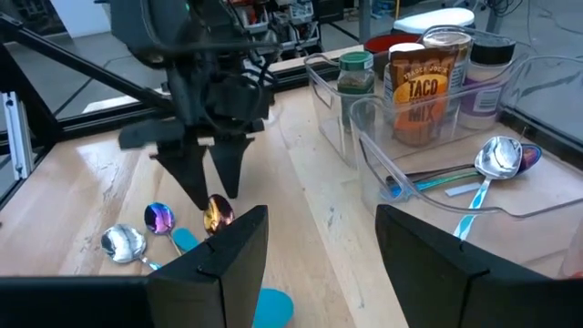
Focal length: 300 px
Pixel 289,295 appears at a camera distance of 25.8 centimeters.
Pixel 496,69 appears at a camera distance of 35.1 centimeters.
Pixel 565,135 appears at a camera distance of 34.1 centimeters.
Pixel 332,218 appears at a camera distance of 32.1 centimeters.
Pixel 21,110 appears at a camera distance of 49.9 centimeters.
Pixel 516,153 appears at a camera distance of 31.7 centimeters.
